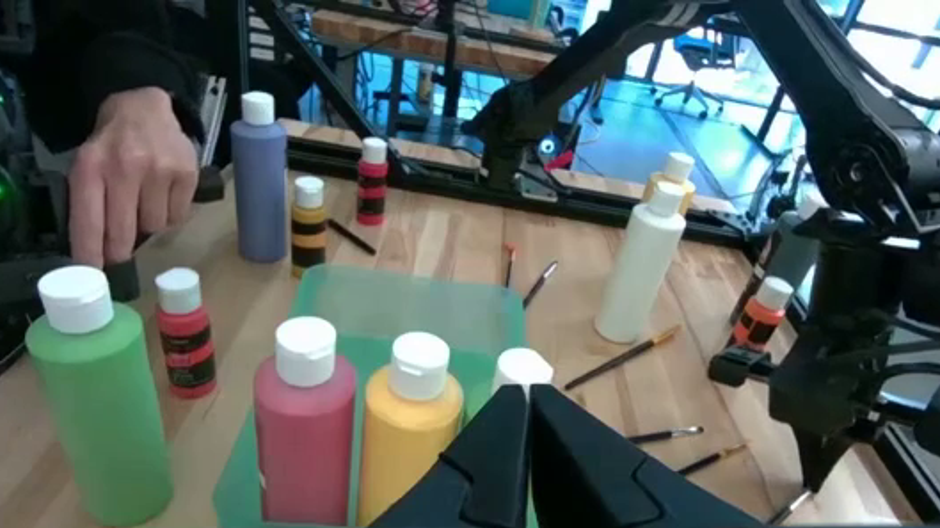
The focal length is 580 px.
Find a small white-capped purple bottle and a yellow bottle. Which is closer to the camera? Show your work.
Small white-capped purple bottle: at (256, 132), depth: about 52.2 cm
Yellow bottle: at (413, 393), depth: about 27.4 cm
Comparison: 27.4 < 52.2
Closer: yellow bottle
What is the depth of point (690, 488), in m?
0.068
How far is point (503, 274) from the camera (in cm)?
66.3
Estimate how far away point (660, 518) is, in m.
0.060
